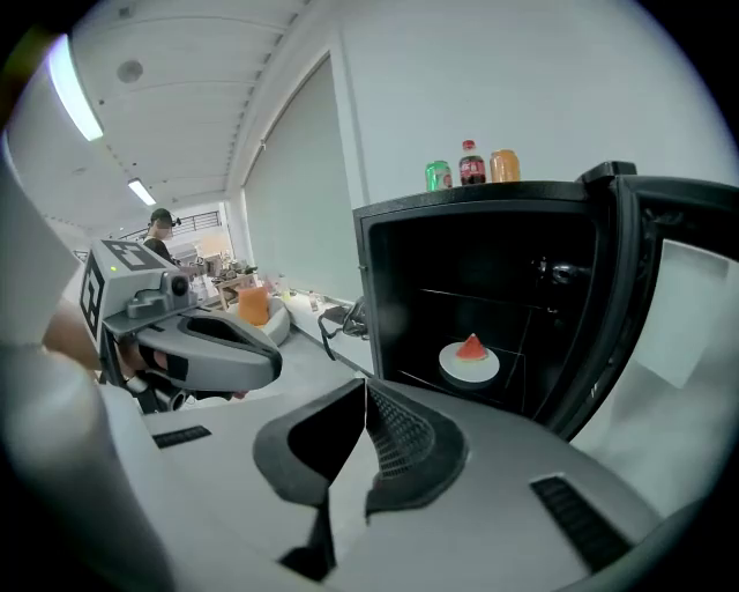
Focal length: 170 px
### Find a white plate. Give the pixel, then the depth in inches.
(469, 363), 16.3 inches

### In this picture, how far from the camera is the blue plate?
I don't see the blue plate anywhere in the frame.

### Range to point (381, 311)?
It's roughly 14.9 inches from the lens.

